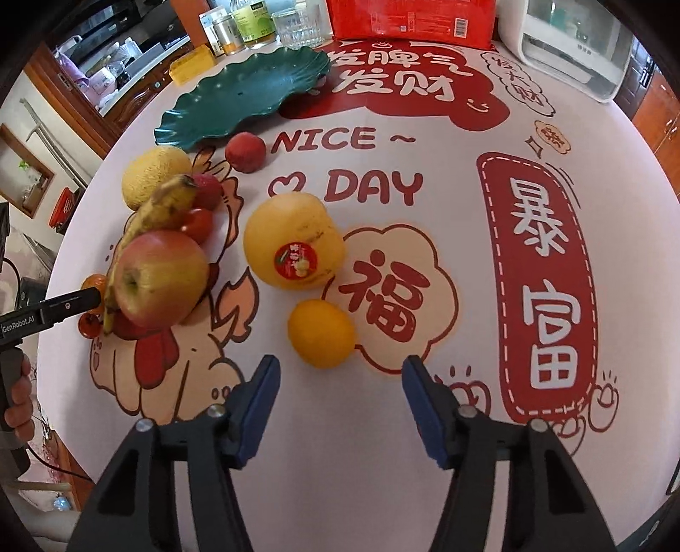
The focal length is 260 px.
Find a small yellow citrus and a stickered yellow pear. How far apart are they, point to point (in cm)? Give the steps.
Small yellow citrus: at (320, 333), depth ≈ 12.3 cm
Stickered yellow pear: at (293, 240), depth ≈ 11.5 cm
Gap in the image plane ≈ 4.5 cm
Depth gap = 12.3 - 11.5 = 0.8 cm
Distance = sqrt(gap in the image plane^2 + depth gap^2) = sqrt(4.5^2 + 0.8^2) = 4.6 cm
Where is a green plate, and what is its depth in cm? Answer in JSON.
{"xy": [242, 102], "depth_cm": 23.7}
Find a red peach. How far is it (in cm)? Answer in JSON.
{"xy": [245, 152], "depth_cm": 17.5}
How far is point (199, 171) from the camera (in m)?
0.214
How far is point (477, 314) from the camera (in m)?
0.138
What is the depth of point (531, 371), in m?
0.122
